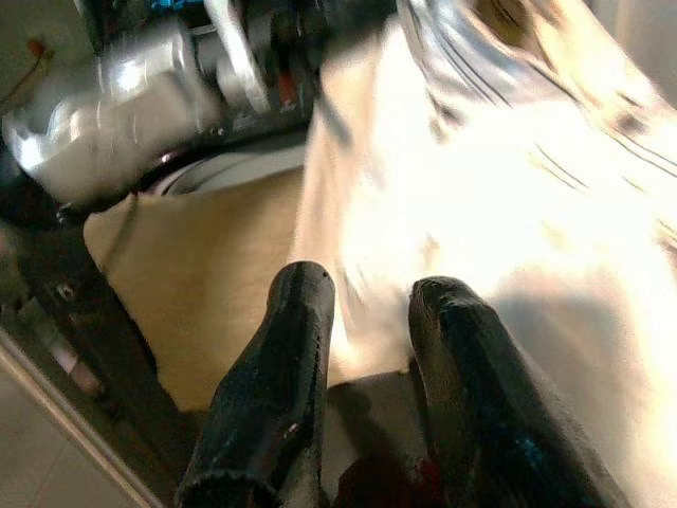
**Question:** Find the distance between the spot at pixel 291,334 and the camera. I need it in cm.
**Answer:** Its depth is about 6.9 centimetres.

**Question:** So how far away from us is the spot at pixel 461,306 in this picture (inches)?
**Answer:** Looks like 3.0 inches.

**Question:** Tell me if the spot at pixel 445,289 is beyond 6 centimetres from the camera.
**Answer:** yes

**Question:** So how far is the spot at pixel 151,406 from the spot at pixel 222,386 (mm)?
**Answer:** Estimated: 589 millimetres.

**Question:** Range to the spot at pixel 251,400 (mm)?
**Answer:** 59 millimetres, roughly.

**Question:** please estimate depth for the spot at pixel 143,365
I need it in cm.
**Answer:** The spot at pixel 143,365 sits about 53.7 centimetres away.

